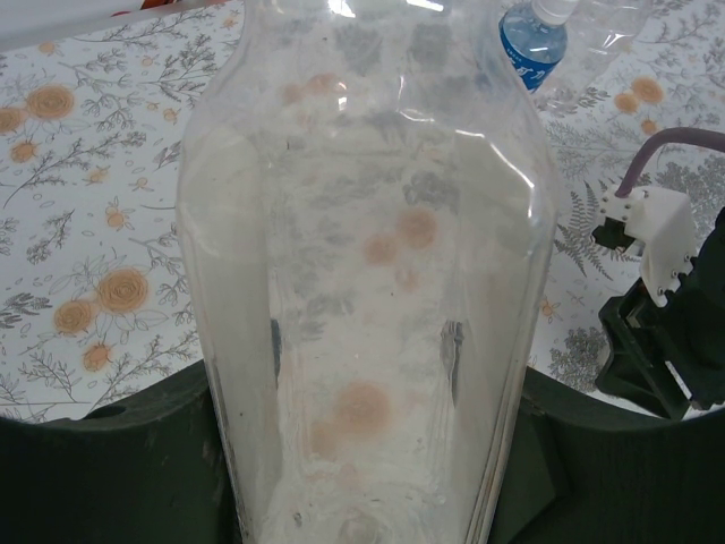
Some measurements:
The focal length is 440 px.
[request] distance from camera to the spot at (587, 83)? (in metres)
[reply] Approximately 0.518 metres
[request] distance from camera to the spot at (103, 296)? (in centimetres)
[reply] Approximately 36.3 centimetres
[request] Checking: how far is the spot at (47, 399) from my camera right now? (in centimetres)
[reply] Approximately 33.3 centimetres
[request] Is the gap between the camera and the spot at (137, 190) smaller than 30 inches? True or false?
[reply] True
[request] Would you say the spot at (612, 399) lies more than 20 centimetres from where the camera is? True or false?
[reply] True
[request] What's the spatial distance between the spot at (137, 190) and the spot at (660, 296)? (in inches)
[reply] Approximately 16.6 inches
